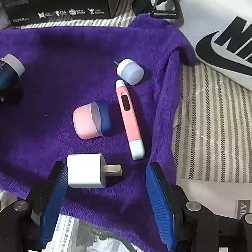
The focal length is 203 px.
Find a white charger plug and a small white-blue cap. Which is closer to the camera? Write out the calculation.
White charger plug: pixel (86, 170), depth ~ 15.6 cm
Small white-blue cap: pixel (130, 72), depth ~ 21.1 cm
Compare the depths: 15.6 < 21.1
Closer to the camera: white charger plug
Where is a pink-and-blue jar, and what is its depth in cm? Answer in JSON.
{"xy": [91, 119], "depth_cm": 18.9}
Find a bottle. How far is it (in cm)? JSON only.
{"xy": [3, 72], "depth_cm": 23.4}
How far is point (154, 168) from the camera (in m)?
0.108
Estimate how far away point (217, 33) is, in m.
0.169
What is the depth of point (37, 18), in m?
0.335
